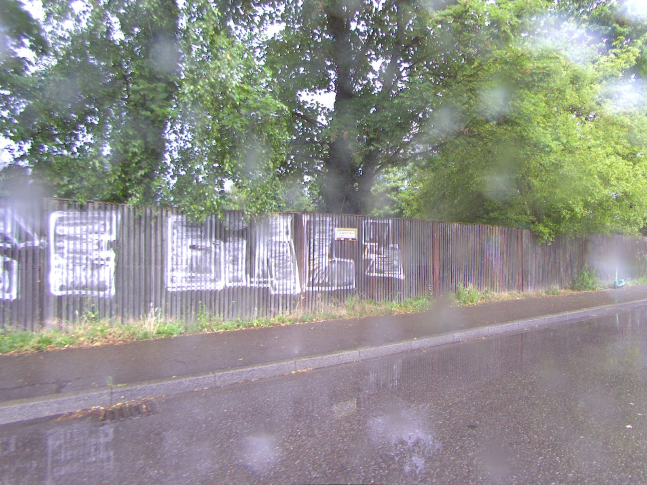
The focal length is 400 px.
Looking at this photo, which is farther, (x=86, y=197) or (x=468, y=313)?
(x=468, y=313)

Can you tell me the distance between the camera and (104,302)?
6305 mm

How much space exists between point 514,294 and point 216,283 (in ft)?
27.9

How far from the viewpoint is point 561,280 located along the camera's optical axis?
44.7 ft

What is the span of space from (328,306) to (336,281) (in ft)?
1.78

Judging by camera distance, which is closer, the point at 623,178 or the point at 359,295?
the point at 359,295

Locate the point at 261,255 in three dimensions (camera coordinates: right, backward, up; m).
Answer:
(-1.16, -7.61, -0.23)

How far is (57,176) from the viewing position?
6172 millimetres

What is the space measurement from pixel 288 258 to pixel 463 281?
5441 mm

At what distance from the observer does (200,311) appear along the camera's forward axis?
21.3 feet

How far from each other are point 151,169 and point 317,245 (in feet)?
10.8

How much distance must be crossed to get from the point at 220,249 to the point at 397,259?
4.25 meters

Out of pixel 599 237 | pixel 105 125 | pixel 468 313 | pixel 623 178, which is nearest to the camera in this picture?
pixel 105 125

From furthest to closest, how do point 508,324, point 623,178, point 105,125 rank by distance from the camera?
point 623,178, point 508,324, point 105,125

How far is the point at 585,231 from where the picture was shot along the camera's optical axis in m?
14.9

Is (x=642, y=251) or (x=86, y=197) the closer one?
(x=86, y=197)

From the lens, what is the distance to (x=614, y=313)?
1654cm

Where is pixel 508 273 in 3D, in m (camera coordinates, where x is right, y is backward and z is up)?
(5.76, -12.09, -0.92)

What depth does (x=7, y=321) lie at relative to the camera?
571 cm

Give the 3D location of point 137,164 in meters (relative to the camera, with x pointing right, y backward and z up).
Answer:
(-2.89, -6.37, 1.17)

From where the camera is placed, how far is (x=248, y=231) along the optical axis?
7.40 m

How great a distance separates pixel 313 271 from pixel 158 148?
11.7 feet

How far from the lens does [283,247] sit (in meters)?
7.71
